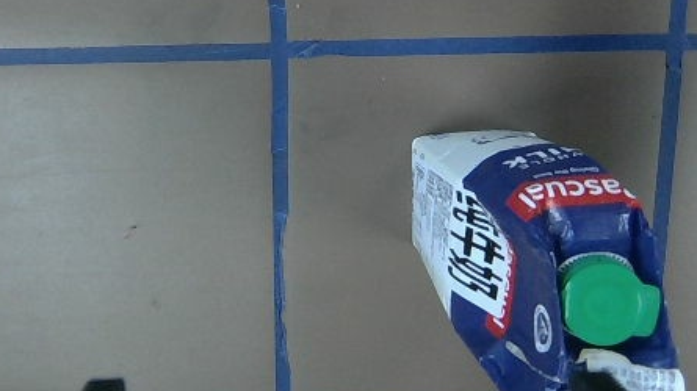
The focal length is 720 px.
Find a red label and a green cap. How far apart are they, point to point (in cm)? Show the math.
Red label: at (569, 194), depth ≈ 28.4 cm
Green cap: at (608, 304), depth ≈ 26.4 cm
Gap across the image ≈ 3.9 cm
Depth gap = 28.4 − 26.4 = 2.0 cm
Total distance = √(gap across the image² + depth gap²) = √(3.9² + 2.0²) = 4.4 cm
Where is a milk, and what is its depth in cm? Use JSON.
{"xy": [530, 260], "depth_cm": 28.2}
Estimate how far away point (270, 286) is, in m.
0.468
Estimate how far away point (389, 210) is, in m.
0.458
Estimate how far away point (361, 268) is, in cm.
46.6
